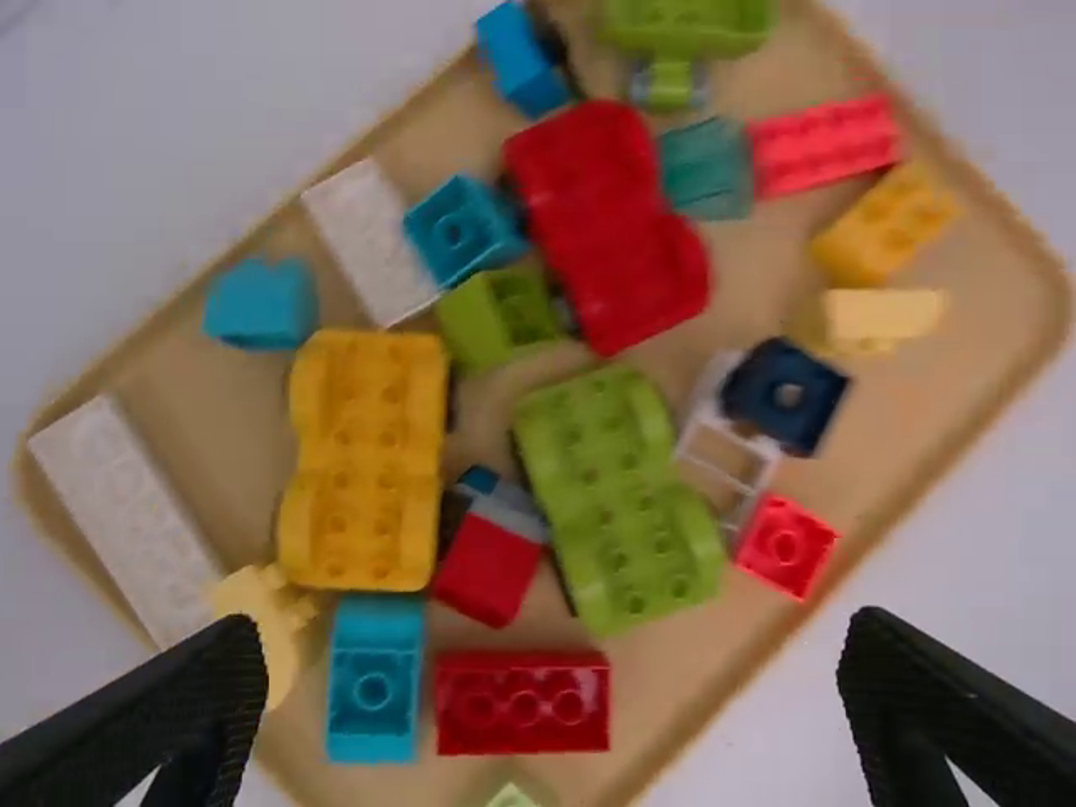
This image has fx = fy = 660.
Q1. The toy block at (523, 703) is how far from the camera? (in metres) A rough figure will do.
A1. Around 0.25 m

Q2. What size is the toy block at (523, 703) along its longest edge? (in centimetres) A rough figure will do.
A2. Around 7 cm

